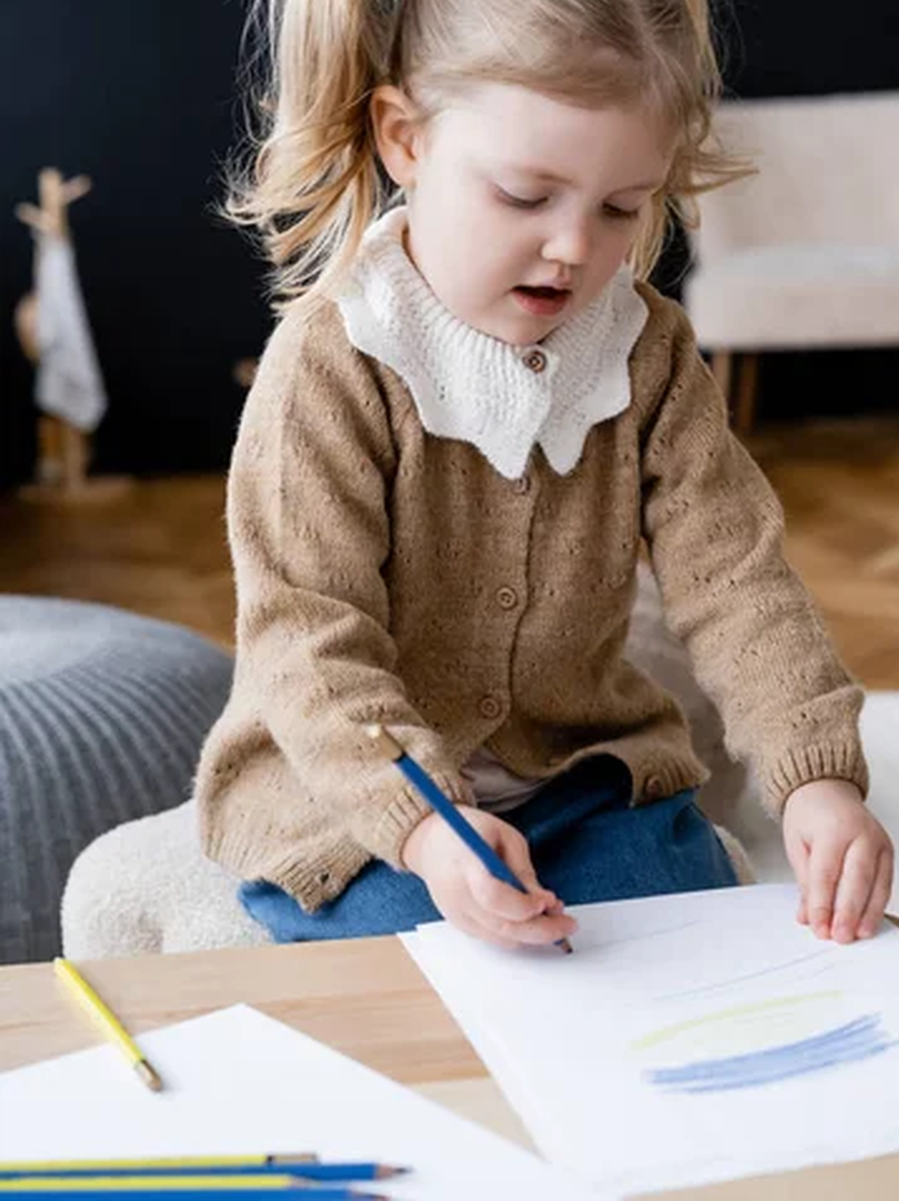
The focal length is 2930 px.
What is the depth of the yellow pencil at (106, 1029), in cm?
114.7
